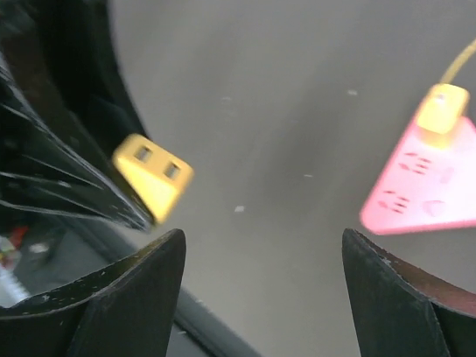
If a robot asked for the leftmost of the pink triangular power strip at (430,188) and the yellow plug at (158,175) picked the pink triangular power strip at (430,188), did it make a mistake?
Answer:
yes
A person stands in front of the camera, facing it. Which of their hands, right or left, is nearer to the yellow plug at (158,175)?
Answer:
right
Is the strip of image to the left of the pink triangular power strip at (430,188) wider than the strip to its right?
Answer:
yes
